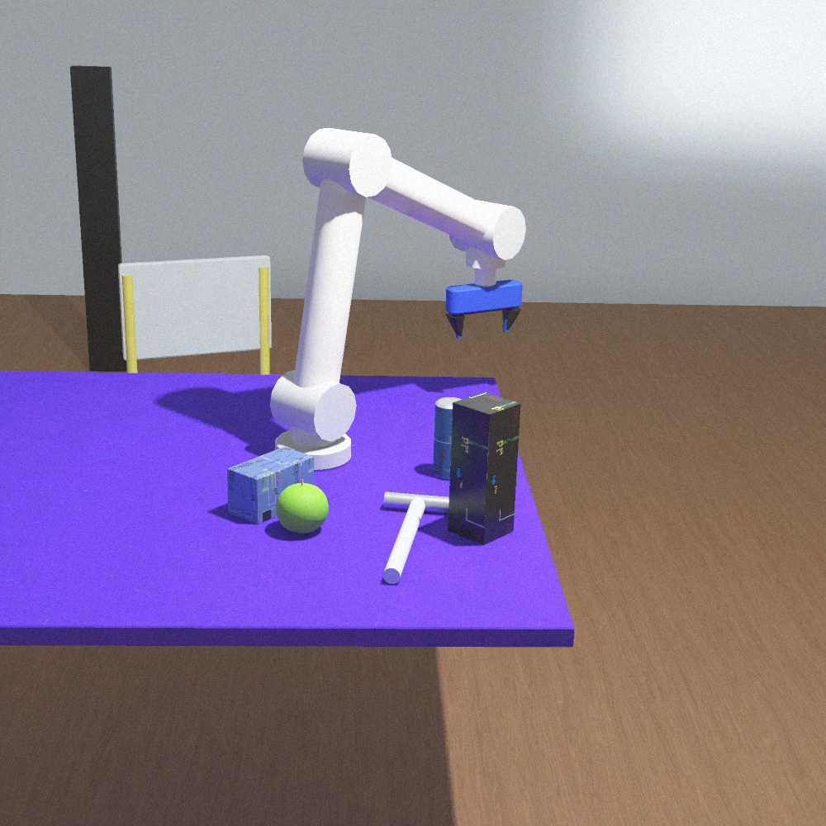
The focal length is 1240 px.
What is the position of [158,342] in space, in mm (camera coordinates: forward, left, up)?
(3465, 711, 197)

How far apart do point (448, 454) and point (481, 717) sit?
999mm

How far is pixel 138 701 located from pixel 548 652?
1.02 metres

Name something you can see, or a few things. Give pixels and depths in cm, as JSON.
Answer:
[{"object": "hammer", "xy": [409, 526], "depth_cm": 187.6}]

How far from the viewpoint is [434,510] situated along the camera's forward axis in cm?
197.8

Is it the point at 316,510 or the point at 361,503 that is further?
the point at 361,503

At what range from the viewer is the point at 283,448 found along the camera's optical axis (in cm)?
202.6

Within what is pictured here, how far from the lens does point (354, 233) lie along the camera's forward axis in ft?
6.83

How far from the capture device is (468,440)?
1.85 metres

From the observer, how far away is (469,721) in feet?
9.34

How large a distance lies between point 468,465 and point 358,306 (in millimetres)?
4535

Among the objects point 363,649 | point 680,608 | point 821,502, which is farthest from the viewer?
point 821,502

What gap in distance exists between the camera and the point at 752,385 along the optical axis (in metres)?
5.26

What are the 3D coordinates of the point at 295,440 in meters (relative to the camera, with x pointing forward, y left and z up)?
(2.161, 0.205, -0.048)

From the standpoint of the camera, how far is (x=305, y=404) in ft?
6.91

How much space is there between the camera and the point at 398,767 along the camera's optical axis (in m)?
2.68

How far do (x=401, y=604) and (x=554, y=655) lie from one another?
152.4 cm

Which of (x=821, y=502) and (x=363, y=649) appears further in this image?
(x=821, y=502)
